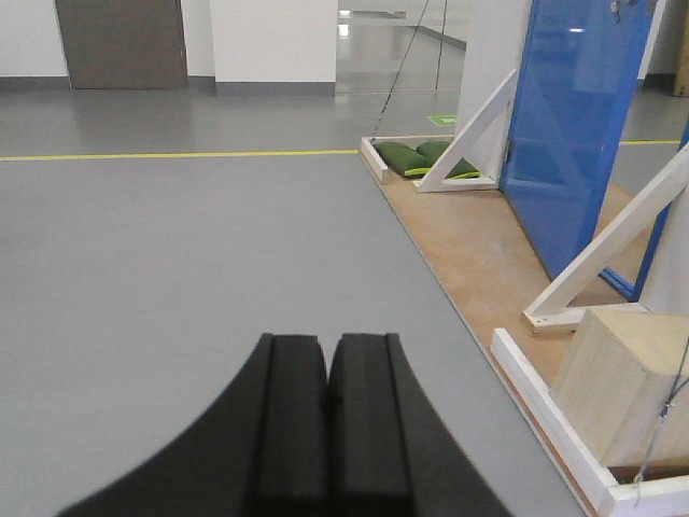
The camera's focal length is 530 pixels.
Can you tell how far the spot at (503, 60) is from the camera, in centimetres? 243.7
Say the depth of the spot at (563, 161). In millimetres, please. 1771
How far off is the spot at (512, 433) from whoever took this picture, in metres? 1.259
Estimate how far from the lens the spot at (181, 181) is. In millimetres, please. 2646
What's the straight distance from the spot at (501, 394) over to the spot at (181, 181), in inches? 73.4
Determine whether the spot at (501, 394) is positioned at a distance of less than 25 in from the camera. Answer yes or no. No
